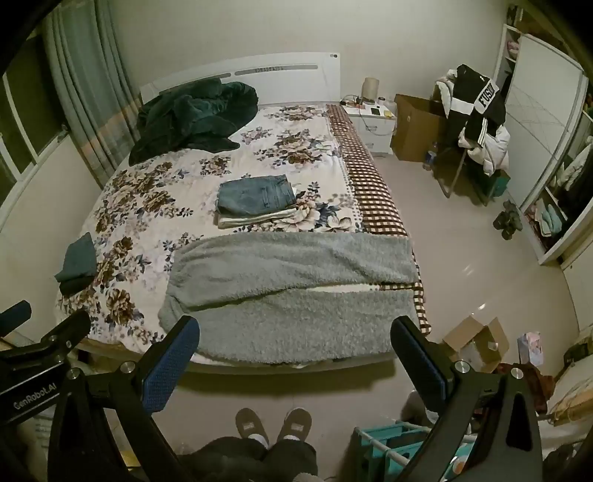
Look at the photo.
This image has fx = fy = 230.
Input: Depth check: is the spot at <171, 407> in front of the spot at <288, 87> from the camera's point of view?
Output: Yes.
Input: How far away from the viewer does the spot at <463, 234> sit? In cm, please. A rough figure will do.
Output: About 168 cm.
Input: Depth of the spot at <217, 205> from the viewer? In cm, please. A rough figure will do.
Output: About 108 cm.
